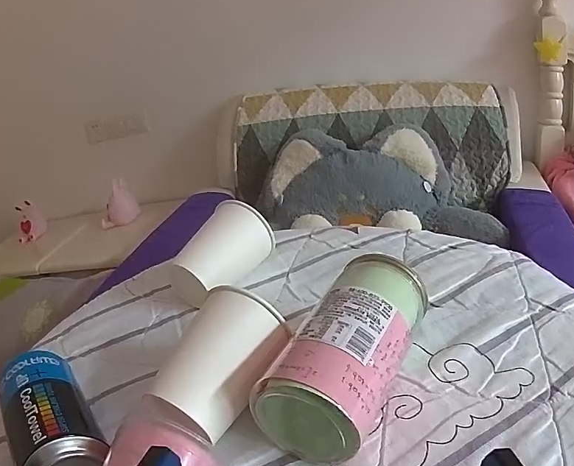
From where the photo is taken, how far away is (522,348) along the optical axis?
0.290 metres

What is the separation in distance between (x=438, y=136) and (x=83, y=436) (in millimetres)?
973

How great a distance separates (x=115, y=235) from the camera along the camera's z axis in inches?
52.72

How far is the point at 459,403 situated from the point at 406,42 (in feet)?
3.530

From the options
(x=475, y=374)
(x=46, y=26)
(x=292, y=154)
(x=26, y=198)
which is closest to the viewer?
(x=475, y=374)

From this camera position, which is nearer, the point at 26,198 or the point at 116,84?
the point at 116,84

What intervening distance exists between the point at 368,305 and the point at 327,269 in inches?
6.69

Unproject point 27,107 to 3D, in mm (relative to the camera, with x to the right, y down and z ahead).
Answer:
(-971, -523, 1480)

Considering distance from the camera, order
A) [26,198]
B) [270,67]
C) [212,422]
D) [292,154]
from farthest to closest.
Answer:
[26,198] → [270,67] → [292,154] → [212,422]

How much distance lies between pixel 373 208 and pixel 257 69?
58.8cm

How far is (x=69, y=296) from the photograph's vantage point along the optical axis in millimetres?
1079

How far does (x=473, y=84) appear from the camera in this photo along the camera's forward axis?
1.055 meters

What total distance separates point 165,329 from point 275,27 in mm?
1038

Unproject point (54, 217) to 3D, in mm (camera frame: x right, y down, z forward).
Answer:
(-921, -104, 1654)

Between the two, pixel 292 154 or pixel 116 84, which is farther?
pixel 116 84

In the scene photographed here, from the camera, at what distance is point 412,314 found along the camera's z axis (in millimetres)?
287

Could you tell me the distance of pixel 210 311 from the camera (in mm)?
288

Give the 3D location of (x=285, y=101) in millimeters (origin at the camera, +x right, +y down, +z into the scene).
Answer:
(-8, -348, 1159)

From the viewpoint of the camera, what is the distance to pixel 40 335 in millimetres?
1018

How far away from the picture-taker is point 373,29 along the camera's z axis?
111.9cm

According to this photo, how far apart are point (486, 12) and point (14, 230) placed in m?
1.903

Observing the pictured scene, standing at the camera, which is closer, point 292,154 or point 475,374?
point 475,374

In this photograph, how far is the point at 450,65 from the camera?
110.1 centimetres
